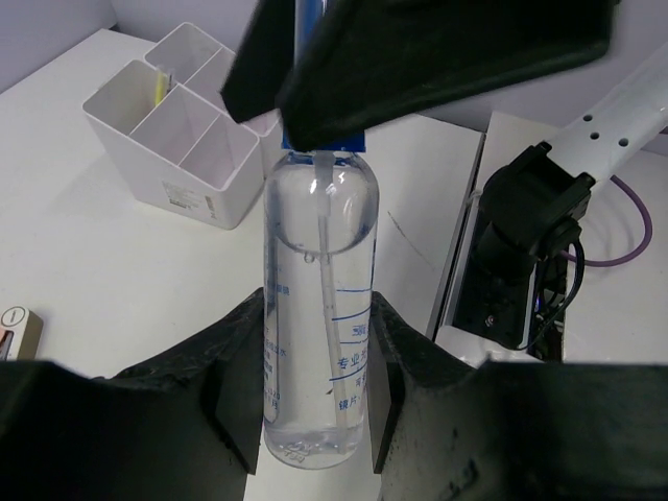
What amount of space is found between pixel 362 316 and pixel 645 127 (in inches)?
13.94

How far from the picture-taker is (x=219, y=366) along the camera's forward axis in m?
0.084

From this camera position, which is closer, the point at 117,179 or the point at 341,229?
the point at 341,229

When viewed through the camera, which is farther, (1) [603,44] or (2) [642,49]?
(2) [642,49]

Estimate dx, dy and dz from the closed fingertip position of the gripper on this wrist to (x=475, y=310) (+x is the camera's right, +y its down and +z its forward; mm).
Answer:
(154, 42, 280)

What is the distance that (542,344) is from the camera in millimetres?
424

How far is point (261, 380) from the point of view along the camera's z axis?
0.420 feet

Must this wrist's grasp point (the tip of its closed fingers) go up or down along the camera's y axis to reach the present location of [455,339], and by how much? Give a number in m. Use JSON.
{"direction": "down", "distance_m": 0.069}

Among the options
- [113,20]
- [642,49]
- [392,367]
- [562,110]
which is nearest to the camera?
[392,367]

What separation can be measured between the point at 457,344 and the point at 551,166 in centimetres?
18.7

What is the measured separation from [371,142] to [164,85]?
0.282 m

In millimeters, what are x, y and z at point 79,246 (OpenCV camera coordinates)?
(-288, -8, 460)

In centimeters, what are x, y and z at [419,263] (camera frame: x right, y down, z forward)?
(9.8, 1.1, 47.3)

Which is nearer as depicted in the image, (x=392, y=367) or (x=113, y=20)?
(x=392, y=367)

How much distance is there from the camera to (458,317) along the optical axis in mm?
424

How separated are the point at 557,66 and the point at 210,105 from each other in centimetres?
43.3

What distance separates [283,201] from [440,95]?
4.5 centimetres

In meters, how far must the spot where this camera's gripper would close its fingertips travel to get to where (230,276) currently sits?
0.318

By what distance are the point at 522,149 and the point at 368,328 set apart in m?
0.573

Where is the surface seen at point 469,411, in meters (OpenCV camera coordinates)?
(0.014, 0.017, 0.043)

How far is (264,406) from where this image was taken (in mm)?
120

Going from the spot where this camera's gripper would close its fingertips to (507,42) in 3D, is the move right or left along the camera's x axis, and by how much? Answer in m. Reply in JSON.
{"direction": "right", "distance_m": 0.048}

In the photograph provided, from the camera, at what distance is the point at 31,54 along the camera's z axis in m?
0.649

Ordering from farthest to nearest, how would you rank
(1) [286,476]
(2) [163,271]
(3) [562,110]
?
(3) [562,110], (2) [163,271], (1) [286,476]

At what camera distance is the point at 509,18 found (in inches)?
3.78

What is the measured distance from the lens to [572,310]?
0.449m

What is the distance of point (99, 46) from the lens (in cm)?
70.7
